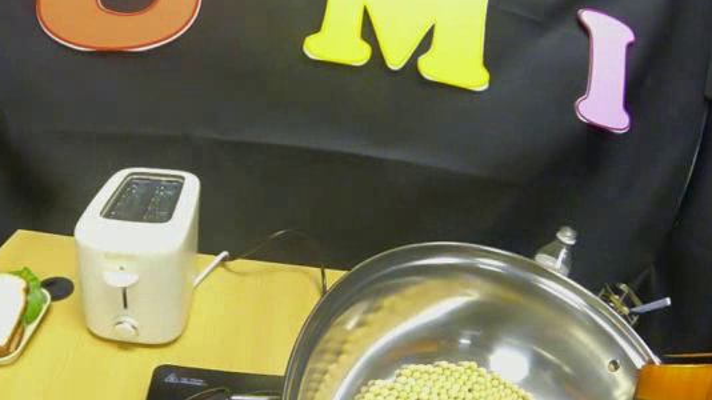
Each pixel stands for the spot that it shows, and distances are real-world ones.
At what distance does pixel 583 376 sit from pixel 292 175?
565mm

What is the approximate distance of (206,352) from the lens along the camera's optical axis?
0.438 metres

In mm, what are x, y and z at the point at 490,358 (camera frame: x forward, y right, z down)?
(252, 93, 111)

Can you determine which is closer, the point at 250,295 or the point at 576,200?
the point at 250,295

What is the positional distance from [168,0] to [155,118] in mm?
216

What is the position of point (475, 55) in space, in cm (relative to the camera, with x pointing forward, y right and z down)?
(70.6, 22.6, -29.1)

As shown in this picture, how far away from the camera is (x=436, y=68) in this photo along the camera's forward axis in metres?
0.704

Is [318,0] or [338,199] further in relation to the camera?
[338,199]

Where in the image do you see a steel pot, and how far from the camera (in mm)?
(499, 327), 260 mm

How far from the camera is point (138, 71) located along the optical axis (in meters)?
0.562

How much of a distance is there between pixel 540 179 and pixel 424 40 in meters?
0.369

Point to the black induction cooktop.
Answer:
(192, 384)

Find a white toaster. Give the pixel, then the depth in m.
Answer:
(136, 254), 0.360 m

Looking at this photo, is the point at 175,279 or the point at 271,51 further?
the point at 271,51

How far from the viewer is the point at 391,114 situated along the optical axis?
714 millimetres

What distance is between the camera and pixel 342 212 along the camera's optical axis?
75.8cm

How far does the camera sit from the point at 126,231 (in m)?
0.370

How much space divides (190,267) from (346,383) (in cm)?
34.1

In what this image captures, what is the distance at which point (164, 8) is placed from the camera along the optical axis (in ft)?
1.770

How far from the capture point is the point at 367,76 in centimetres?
67.7
